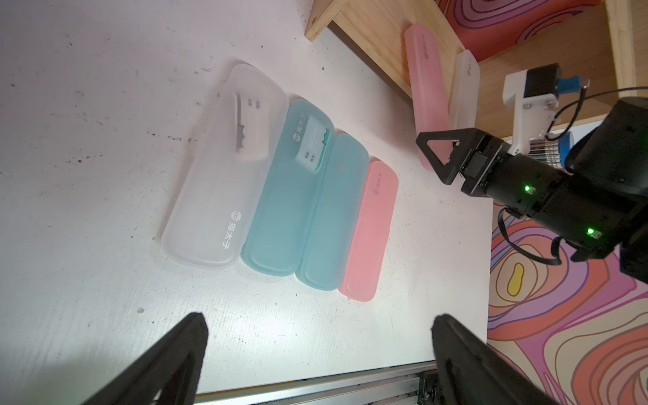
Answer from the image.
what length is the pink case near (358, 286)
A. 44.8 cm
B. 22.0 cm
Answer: B
